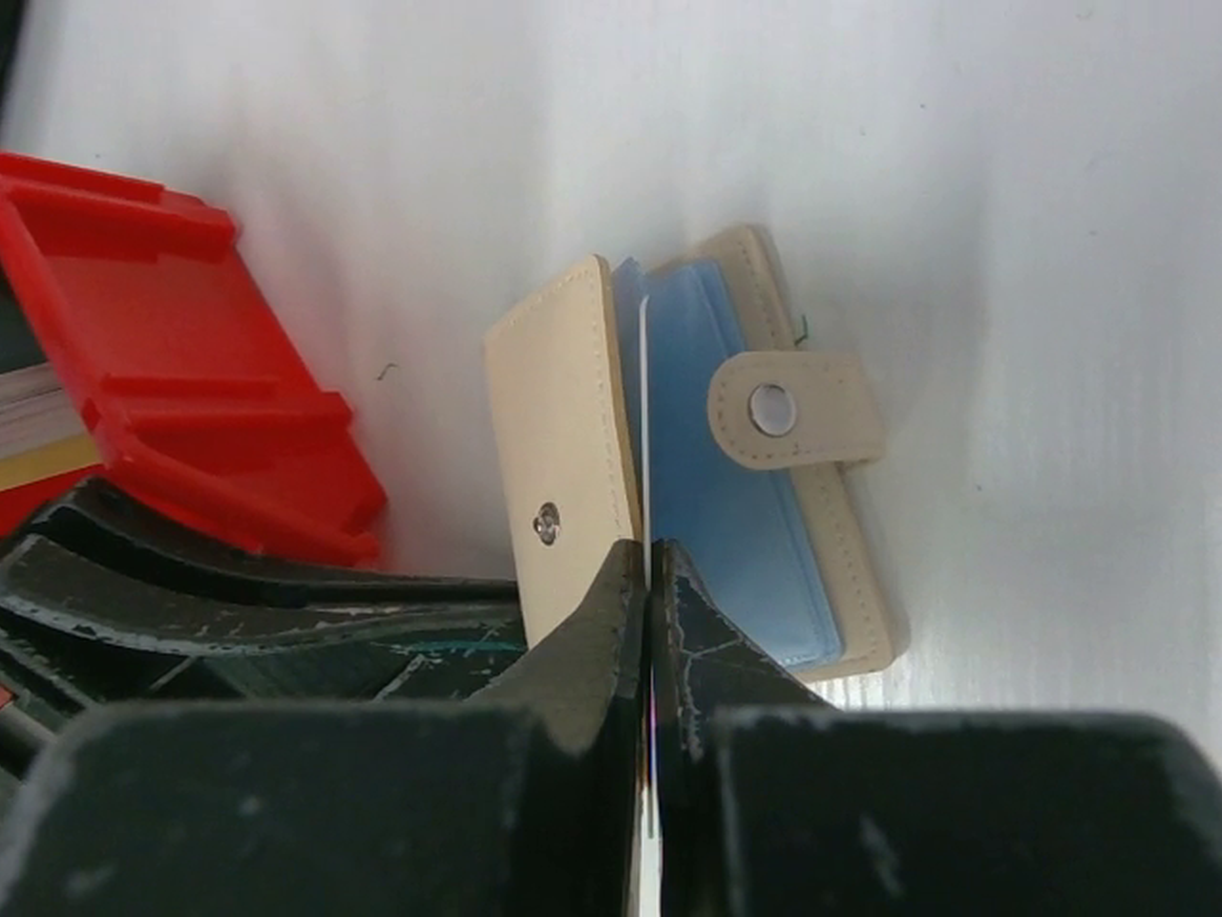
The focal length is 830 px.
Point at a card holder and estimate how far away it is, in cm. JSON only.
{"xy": [764, 415], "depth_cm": 15.8}
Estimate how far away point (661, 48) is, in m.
0.200
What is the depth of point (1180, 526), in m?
0.149
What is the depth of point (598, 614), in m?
0.104
